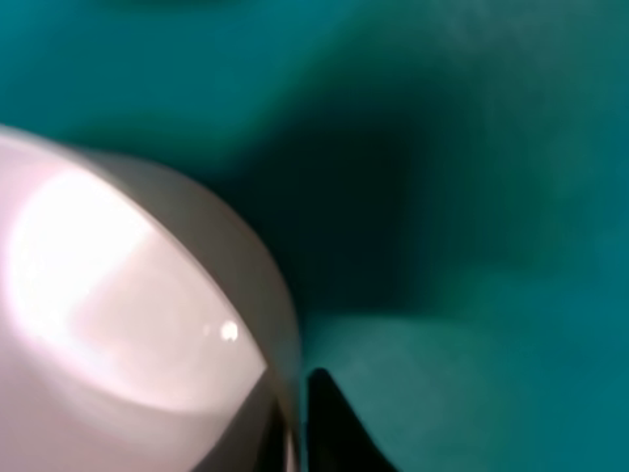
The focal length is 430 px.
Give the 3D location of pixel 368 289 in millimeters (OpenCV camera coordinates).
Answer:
(14, 14, 114)

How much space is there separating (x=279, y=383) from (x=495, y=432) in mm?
71

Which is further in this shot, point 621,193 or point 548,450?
point 548,450

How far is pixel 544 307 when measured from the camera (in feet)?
0.351

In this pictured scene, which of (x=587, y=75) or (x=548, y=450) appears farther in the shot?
(x=548, y=450)

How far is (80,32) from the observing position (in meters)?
0.108

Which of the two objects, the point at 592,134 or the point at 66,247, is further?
the point at 66,247

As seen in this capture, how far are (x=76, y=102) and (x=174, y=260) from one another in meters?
0.051

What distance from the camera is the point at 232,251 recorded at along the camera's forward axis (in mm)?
113

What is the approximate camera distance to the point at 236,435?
0.206ft

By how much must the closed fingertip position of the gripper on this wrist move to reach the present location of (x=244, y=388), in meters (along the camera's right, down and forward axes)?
(-0.015, 0.009, 0.025)

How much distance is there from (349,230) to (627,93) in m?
0.066

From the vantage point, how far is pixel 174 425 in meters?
0.125

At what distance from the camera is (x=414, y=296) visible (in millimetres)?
112

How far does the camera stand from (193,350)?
4.79 inches

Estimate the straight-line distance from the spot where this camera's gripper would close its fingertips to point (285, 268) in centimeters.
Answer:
3.4

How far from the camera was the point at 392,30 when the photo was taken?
0.316 feet

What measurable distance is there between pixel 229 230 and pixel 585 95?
0.088 metres

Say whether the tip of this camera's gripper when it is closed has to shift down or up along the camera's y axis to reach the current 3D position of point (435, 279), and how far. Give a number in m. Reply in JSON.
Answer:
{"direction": "up", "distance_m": 0.023}

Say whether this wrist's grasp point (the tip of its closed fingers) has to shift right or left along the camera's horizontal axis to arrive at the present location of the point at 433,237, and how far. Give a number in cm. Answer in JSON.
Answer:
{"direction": "right", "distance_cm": 3.4}

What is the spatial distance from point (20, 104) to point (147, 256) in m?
0.058

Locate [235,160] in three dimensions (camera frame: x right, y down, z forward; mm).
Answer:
(-21, -20, 111)

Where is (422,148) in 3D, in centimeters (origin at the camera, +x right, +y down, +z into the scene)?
(2.6, -2.1, 10.2)

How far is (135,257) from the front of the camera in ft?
0.390

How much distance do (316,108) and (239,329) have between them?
6.3 centimetres
